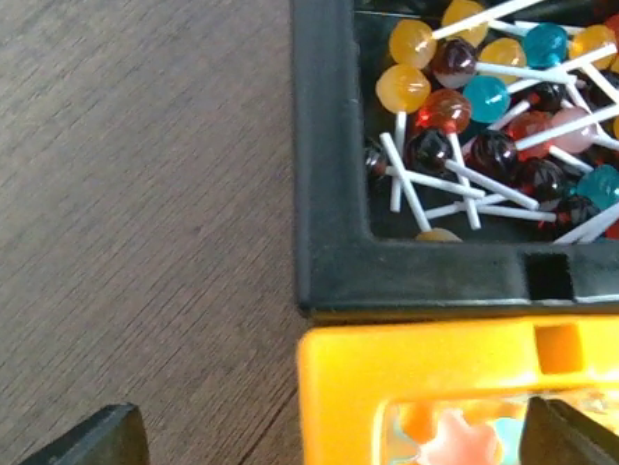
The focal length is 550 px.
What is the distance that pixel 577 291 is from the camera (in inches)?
2.93

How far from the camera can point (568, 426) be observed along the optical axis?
3.06 inches

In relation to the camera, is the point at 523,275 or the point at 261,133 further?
the point at 261,133

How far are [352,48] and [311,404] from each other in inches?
2.06

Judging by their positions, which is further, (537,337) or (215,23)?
(215,23)

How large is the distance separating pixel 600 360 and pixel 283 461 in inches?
3.50

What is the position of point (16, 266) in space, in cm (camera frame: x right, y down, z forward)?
(-7.6, 0.9, 14.4)

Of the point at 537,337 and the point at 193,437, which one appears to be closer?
the point at 537,337

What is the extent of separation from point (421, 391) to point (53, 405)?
0.339ft

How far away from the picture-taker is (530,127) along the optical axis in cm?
15.6

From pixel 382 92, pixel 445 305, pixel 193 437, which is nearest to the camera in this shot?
pixel 445 305

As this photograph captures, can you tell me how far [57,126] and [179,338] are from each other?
2.74 inches

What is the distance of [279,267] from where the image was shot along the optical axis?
0.152 m

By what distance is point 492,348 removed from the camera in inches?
2.84

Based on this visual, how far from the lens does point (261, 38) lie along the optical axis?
173 mm

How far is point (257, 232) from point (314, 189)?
81 millimetres

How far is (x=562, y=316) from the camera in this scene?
0.245 ft

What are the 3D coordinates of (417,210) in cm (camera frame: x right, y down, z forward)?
(3.1, -0.6, 15.5)

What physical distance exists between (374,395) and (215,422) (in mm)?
81

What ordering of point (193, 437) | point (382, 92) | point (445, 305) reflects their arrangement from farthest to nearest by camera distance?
point (382, 92)
point (193, 437)
point (445, 305)

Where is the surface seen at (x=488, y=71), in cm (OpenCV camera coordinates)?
(5.3, -4.8, 16.0)

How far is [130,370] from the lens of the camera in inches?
5.49

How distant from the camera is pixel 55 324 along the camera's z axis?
0.141 m
